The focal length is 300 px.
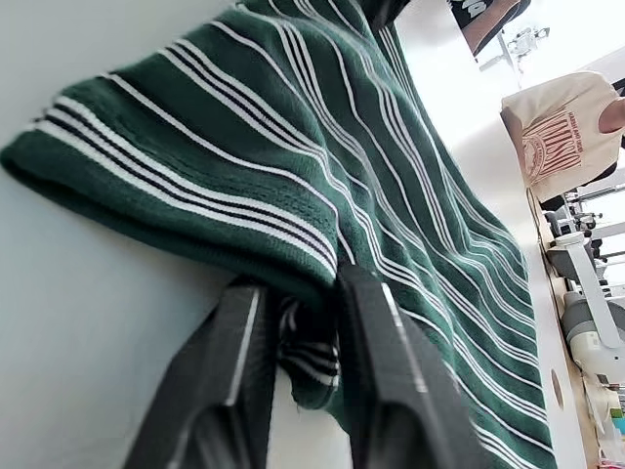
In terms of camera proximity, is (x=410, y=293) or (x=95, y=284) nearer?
(x=95, y=284)

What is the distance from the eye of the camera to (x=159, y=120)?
80mm

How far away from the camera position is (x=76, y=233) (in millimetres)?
70

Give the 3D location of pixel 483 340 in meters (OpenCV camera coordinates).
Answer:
(0.113, 0.058, 0.194)

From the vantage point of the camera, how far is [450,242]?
0.210 m

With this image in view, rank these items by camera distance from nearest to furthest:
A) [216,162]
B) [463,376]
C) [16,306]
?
[16,306], [216,162], [463,376]

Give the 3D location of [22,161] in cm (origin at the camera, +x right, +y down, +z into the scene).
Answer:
(-6.5, -2.0, 6.6)

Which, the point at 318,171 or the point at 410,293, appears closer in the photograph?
the point at 318,171

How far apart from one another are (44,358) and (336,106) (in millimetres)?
148

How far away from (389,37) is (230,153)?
0.216 m

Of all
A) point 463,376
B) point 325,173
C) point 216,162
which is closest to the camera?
point 216,162

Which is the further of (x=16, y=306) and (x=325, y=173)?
(x=325, y=173)

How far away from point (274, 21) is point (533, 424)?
0.267 m

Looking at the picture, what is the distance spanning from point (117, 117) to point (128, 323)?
51 mm

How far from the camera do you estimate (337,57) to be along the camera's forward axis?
14.3 centimetres

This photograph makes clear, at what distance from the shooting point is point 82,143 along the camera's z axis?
6.9cm

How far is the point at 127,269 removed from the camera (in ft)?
0.244

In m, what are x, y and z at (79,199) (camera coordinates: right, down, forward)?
(-0.055, -0.013, 0.071)

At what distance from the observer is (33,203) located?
0.067 meters

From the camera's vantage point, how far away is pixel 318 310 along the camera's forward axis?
76 millimetres

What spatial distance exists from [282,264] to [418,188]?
146mm

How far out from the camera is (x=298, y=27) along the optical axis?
0.128m

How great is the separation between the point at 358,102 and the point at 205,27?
8.7 cm
